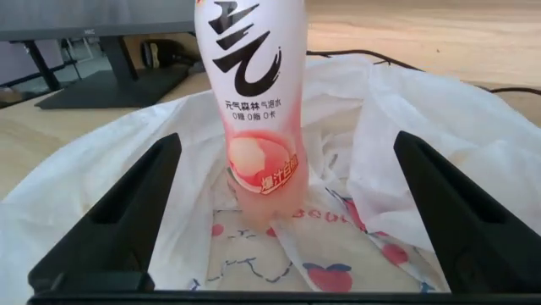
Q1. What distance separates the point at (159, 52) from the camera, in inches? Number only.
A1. 23.7

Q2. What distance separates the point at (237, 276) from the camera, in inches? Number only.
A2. 7.2

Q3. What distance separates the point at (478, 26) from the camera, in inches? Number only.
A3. 14.8

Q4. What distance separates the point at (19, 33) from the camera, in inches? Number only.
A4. 18.4

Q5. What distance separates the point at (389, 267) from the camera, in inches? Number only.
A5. 7.1

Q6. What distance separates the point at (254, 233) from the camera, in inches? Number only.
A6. 8.3

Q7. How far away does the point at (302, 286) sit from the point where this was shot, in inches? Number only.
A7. 6.9

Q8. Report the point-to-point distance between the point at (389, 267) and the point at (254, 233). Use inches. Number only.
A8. 3.8

